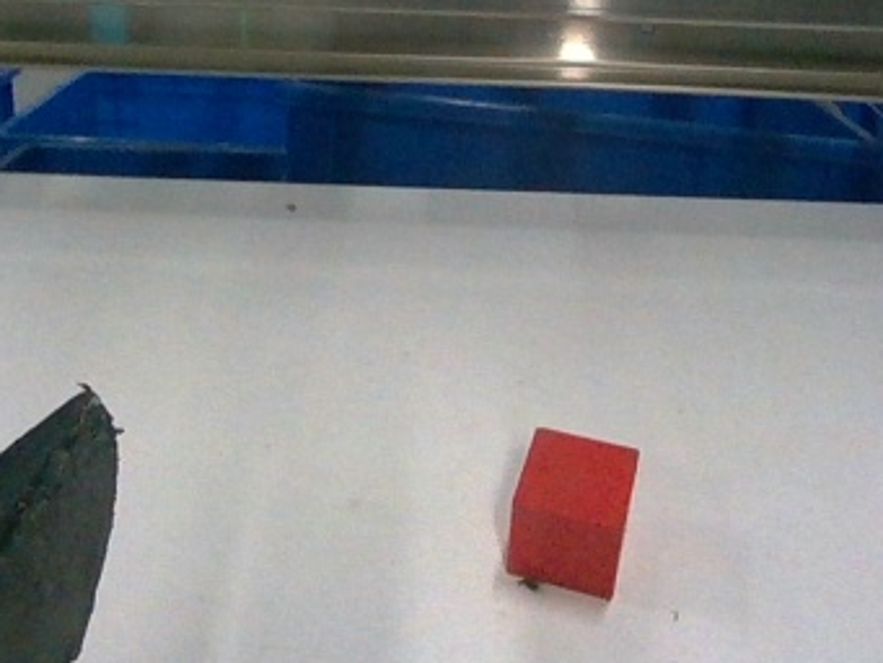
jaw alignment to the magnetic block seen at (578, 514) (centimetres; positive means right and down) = 2.8, 17.5
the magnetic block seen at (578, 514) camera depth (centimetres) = 32.1
